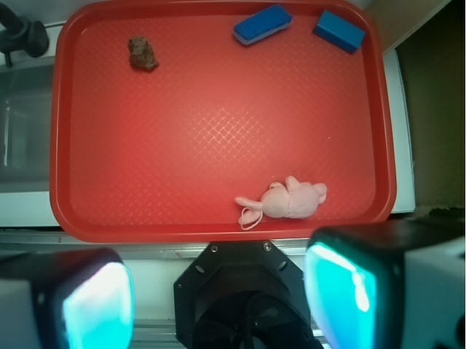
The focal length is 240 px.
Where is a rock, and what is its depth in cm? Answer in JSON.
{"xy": [142, 54], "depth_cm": 26.1}
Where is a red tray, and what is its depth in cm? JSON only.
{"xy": [218, 130], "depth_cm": 28.5}
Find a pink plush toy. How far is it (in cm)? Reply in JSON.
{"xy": [288, 201], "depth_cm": 26.0}
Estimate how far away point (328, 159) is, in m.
0.285
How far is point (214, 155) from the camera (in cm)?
28.3
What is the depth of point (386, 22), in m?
0.264
